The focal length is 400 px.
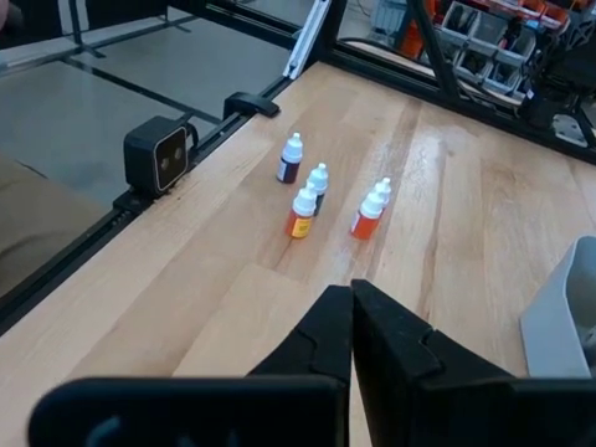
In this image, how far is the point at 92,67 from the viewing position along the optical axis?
218.8cm

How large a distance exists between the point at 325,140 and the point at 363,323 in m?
0.40

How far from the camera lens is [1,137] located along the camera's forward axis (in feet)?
5.28

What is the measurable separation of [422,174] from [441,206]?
0.185ft

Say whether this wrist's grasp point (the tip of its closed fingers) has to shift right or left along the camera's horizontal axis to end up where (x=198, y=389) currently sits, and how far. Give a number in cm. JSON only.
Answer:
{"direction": "left", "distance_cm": 2.3}

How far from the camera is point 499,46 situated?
1972mm

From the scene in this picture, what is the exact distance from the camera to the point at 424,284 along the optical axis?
12.75 inches

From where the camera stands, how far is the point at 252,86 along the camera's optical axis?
2435mm

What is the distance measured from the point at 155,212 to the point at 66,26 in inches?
98.74

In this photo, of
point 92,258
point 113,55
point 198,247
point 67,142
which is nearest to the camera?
point 92,258

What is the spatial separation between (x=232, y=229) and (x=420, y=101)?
1.416 feet

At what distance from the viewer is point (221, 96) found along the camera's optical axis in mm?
2252

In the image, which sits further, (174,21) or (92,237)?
(174,21)

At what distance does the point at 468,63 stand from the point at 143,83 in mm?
1689

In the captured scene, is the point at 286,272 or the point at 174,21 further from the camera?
the point at 174,21

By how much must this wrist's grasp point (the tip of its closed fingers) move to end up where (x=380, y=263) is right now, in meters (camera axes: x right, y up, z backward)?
(0.053, -0.013, -0.221)

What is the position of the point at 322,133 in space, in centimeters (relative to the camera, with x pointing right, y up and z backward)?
(2.9, 10.5, -47.4)

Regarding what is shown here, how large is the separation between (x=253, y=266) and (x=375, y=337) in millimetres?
225

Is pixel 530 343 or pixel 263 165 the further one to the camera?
pixel 263 165

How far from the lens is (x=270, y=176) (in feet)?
1.27

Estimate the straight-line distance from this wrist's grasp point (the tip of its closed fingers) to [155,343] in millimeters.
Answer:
169

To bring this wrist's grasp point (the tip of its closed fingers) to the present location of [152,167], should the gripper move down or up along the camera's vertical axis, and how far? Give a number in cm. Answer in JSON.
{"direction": "up", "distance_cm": 6.1}

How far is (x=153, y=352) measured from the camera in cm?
23.4

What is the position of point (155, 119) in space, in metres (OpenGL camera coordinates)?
(-0.110, 0.080, -0.320)

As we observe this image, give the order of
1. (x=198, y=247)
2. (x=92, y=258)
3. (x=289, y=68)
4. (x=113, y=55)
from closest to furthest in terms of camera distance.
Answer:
1. (x=92, y=258)
2. (x=198, y=247)
3. (x=289, y=68)
4. (x=113, y=55)

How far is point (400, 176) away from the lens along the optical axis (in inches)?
17.37

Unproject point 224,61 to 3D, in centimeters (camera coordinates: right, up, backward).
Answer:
(-47.2, 103.9, -263.0)
